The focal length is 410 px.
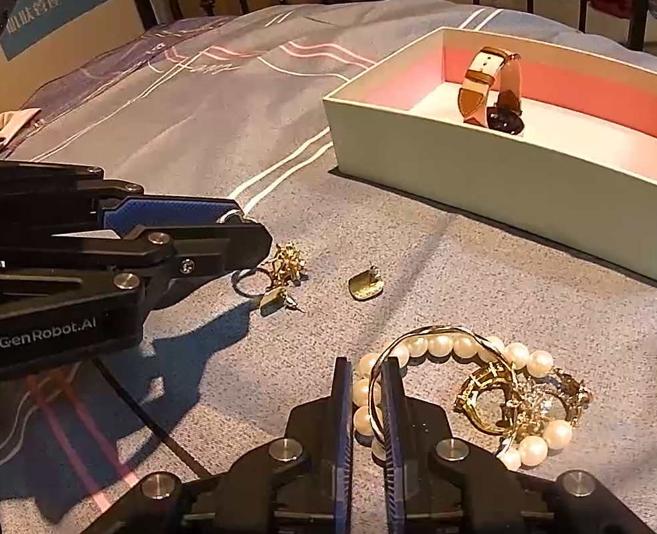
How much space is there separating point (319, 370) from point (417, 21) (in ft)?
1.206

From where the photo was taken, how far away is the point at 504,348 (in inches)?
5.28

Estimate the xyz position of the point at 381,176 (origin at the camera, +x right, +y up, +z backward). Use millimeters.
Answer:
(28, 49, -220)

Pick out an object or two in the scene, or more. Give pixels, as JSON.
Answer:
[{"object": "pearl bracelet", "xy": [455, 349]}]

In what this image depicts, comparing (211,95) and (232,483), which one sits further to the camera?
(211,95)

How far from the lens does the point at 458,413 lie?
0.414 ft

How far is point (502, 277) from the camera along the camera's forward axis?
0.163 metres

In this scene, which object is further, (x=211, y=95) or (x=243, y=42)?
(x=243, y=42)

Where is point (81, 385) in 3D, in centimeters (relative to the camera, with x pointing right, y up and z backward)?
(-10.8, -5.1, -15.1)

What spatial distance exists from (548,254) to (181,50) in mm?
564

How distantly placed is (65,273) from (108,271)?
0.012 meters

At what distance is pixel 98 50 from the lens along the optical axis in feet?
2.952

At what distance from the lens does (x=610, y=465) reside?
0.316 feet

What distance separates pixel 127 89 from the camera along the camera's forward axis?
465mm

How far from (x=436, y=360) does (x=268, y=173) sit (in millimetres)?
155

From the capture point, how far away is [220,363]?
15.7cm

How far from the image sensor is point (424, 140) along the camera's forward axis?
0.184m

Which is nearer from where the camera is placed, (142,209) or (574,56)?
(142,209)
